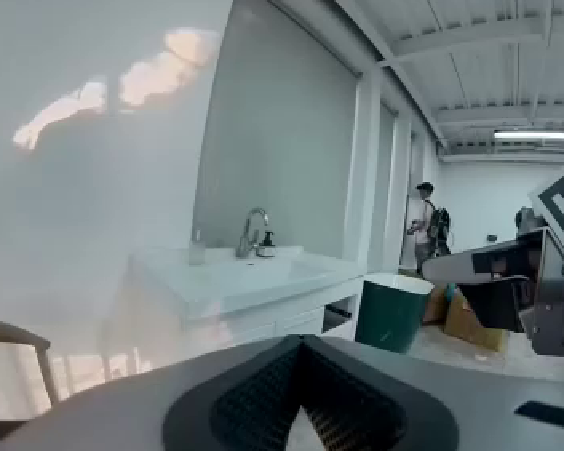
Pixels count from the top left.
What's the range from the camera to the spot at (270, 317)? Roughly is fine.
The spot at (270, 317) has a depth from the camera of 0.79 m.

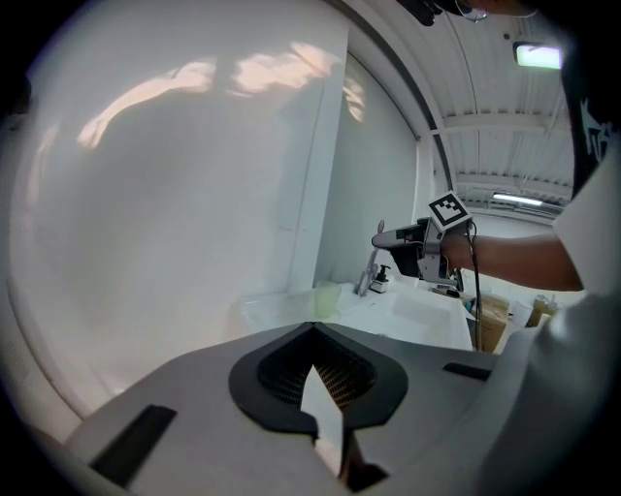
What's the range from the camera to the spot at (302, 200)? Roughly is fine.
The spot at (302, 200) has a depth from the camera of 0.42 m.

